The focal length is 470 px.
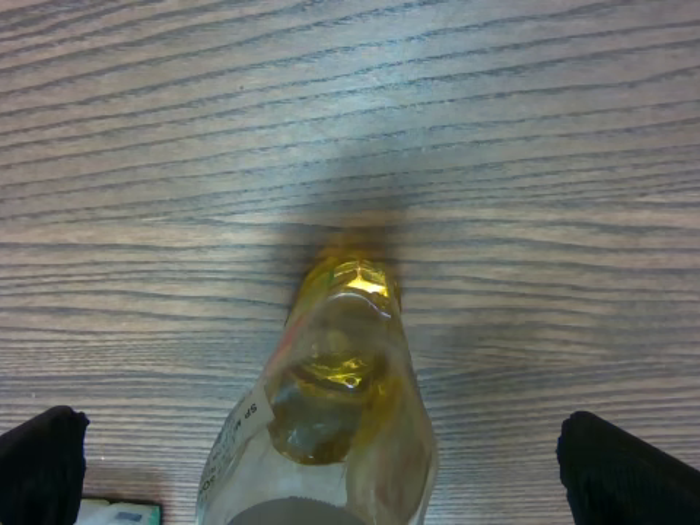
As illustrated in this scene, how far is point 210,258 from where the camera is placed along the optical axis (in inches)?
8.24

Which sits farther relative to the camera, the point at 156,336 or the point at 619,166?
the point at 156,336

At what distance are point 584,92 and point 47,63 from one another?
22.5 centimetres

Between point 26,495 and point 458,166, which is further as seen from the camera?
point 458,166

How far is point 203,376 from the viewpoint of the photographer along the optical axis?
0.722ft

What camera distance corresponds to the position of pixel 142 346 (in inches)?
8.59

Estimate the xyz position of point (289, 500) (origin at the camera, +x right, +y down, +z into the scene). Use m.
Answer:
(-0.009, 0.035, 0.069)

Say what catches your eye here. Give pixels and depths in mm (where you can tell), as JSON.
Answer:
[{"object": "table", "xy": [528, 88], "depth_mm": 192}, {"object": "yellow bottle", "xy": [339, 350]}]

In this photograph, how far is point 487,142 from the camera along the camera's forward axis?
19.7cm

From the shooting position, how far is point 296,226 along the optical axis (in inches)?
8.09

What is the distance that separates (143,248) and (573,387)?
0.666 feet

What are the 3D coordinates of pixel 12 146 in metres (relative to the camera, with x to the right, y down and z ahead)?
(-0.150, -0.052, 0.203)

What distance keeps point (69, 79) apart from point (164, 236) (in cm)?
7.8

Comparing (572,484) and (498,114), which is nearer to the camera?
(572,484)

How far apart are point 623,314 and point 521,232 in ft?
0.190

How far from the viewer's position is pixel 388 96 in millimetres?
195

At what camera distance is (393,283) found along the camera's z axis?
203 mm

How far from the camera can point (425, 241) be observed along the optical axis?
205 millimetres
